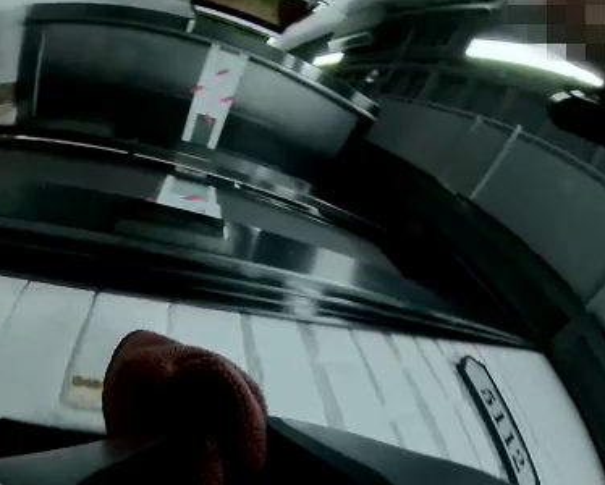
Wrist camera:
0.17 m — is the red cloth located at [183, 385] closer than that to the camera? Yes.
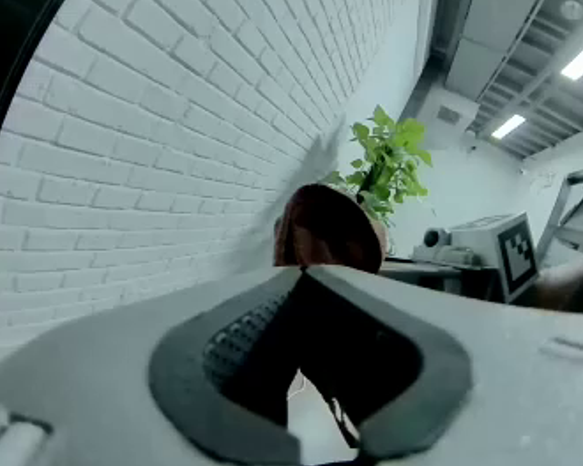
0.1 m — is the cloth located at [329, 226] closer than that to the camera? No.
